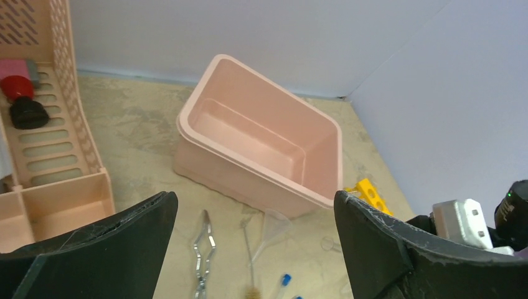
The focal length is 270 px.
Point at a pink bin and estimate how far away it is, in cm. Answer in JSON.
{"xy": [259, 147], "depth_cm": 60.6}
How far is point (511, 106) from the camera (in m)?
0.63
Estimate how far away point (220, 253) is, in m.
0.44
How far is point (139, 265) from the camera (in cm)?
10.5
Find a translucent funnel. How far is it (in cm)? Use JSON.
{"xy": [278, 223], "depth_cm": 53.1}
